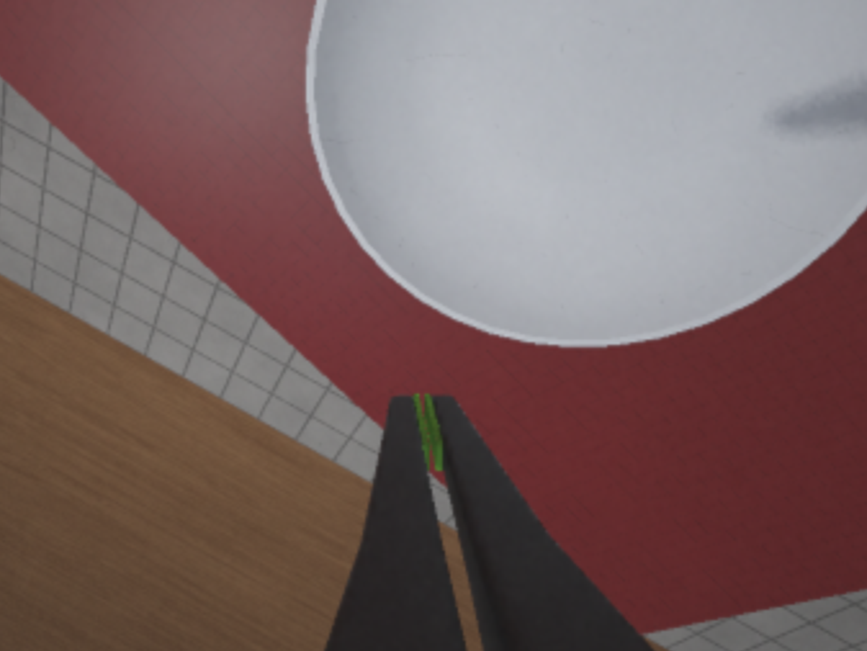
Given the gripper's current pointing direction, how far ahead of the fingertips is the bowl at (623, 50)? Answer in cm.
11.3 cm along the approach axis.

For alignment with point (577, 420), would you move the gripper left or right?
Going by the photo, right.

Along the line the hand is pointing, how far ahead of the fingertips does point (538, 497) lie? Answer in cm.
19.0 cm or so.

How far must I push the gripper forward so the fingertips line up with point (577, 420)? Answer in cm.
Estimated 16.8 cm.

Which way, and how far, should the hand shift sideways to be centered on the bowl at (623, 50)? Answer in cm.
8.0 cm right.

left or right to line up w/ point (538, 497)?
Right for point (538, 497).

